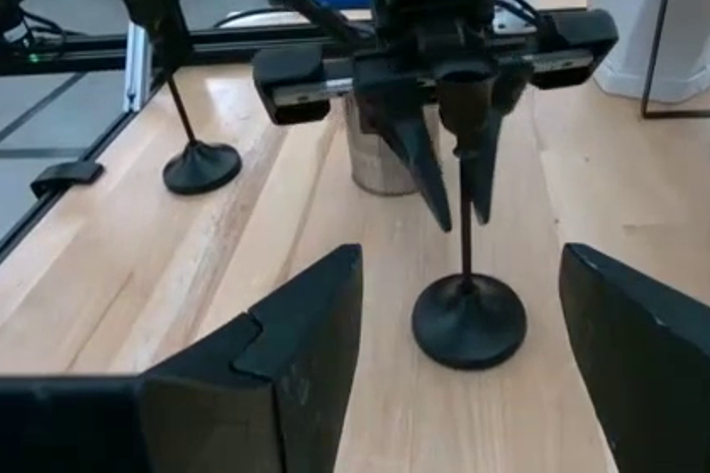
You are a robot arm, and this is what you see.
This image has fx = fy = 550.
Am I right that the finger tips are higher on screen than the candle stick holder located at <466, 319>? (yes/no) Yes.
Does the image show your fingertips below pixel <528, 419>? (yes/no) No.
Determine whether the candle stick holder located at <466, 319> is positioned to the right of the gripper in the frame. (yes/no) Yes.
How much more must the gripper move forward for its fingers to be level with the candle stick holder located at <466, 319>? 18.3 cm.
